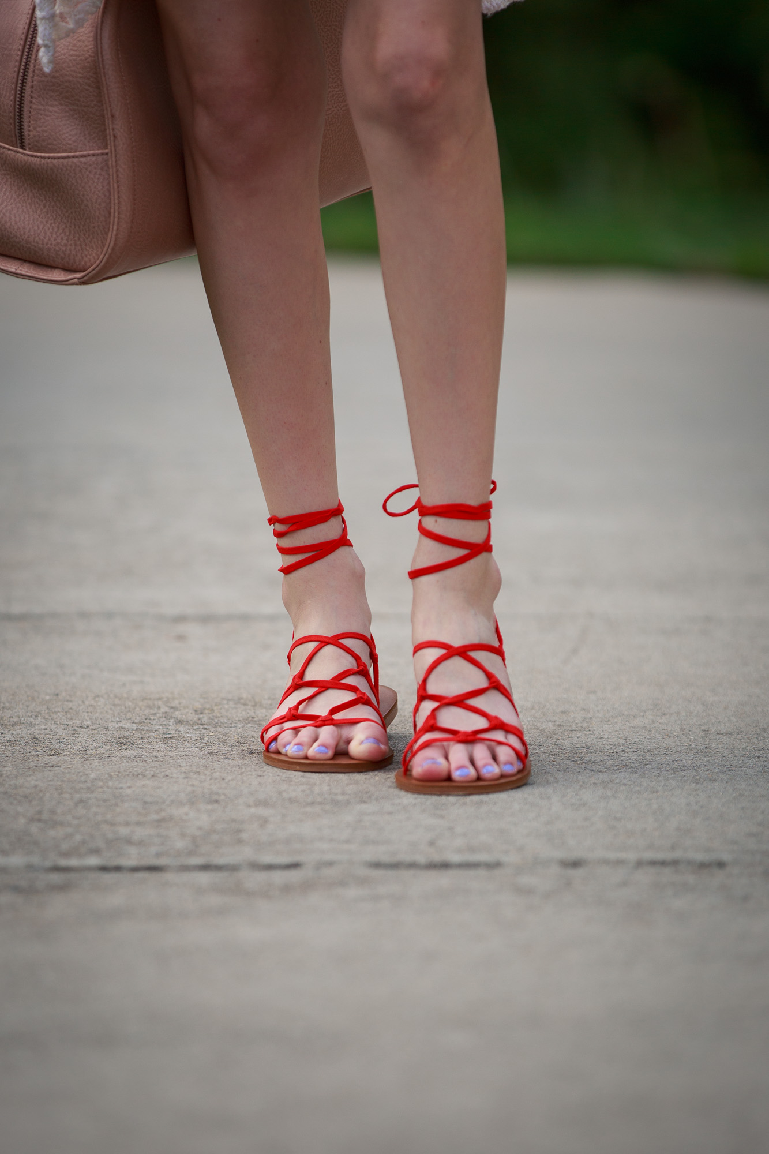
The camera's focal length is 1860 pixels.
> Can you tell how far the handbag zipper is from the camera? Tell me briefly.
Approximately 1.2 m.
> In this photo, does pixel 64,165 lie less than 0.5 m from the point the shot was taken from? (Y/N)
N
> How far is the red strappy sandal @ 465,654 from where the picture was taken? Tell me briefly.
Roughly 1.3 m from the viewpoint.
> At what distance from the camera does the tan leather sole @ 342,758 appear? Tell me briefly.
Approximately 1.3 m.
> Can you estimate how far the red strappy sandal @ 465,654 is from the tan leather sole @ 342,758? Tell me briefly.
Looks like 0.1 m.
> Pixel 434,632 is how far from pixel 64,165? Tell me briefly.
0.4 m or so.
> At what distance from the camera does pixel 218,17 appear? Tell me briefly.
About 1.2 m from the camera.
